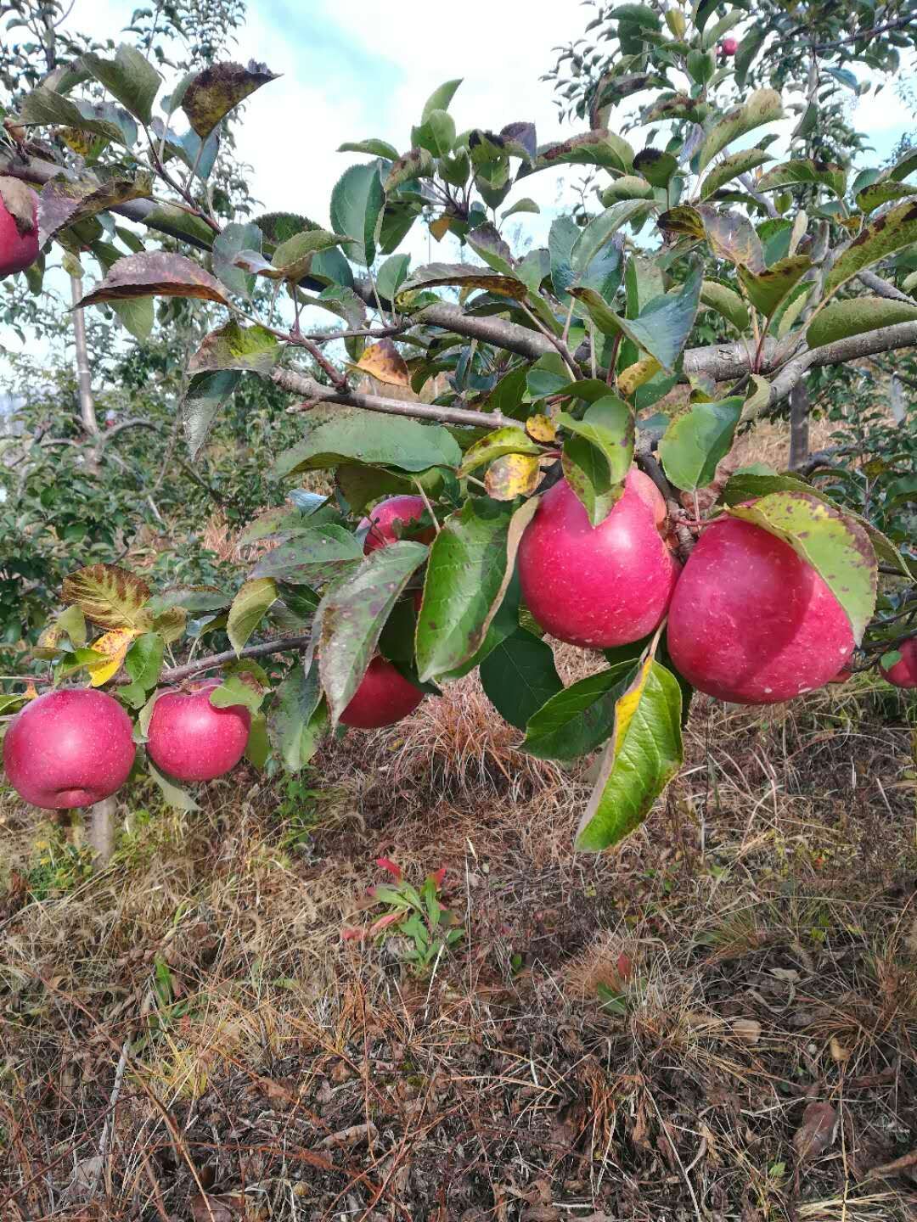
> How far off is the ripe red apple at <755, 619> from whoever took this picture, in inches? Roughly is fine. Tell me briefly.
Around 15 in.
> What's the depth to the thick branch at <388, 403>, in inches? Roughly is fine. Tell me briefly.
17 in, roughly.
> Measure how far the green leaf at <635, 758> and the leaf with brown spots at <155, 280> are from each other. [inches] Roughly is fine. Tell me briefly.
About 12 in.
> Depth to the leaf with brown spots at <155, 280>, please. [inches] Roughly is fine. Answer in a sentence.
I'd say 16 in.
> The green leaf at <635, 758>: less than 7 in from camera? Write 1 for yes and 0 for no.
0
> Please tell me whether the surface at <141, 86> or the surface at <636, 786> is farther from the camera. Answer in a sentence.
The surface at <141, 86> is more distant.
